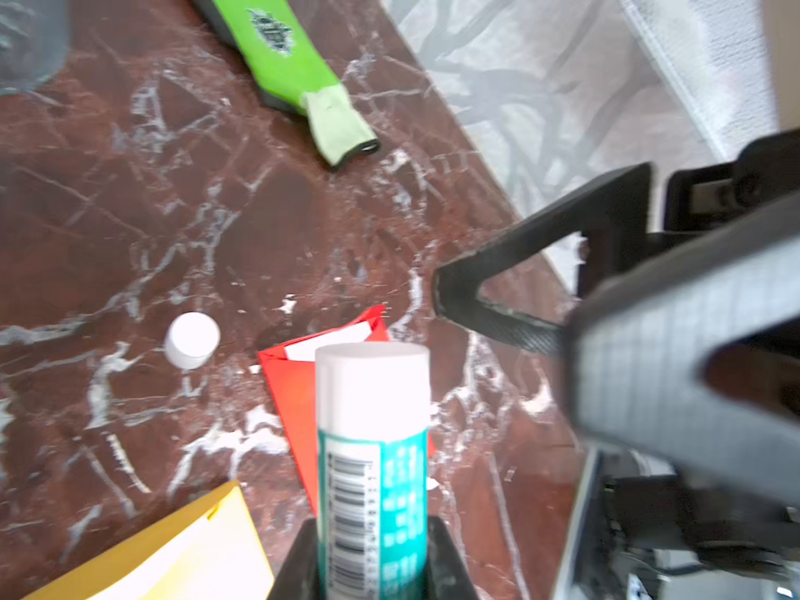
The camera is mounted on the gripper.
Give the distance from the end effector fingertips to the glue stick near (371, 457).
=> ~4.2 cm.
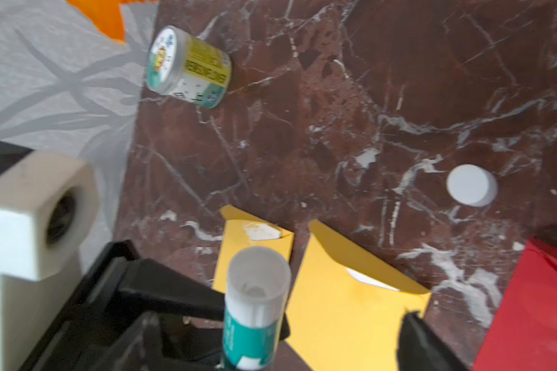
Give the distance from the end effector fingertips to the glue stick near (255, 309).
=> ~2.0 cm.
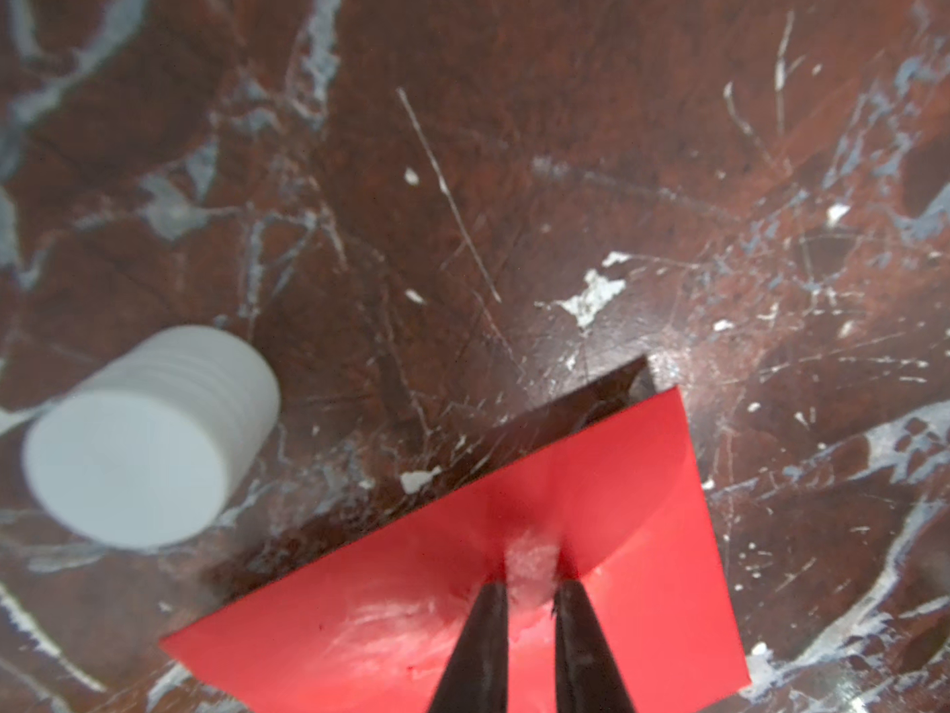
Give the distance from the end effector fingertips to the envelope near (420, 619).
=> ~2.6 cm.
